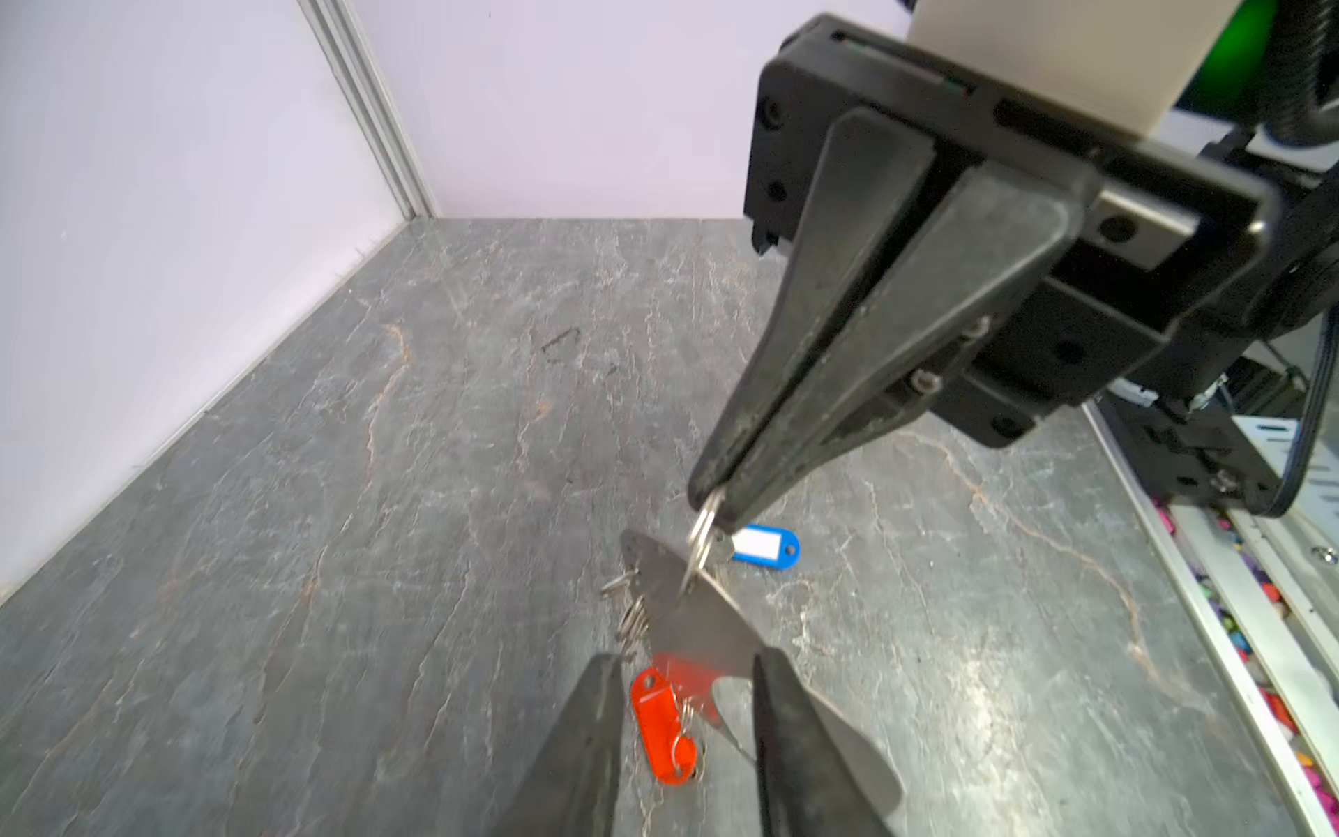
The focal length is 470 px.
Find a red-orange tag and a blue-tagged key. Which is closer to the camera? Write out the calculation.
Red-orange tag: at (671, 751), depth ≈ 21.6 cm
Blue-tagged key: at (769, 547), depth ≈ 27.8 cm
Depths: 21.6 < 27.8
Closer: red-orange tag
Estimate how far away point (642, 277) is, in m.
0.491
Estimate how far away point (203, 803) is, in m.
0.226
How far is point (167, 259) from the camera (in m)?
0.412
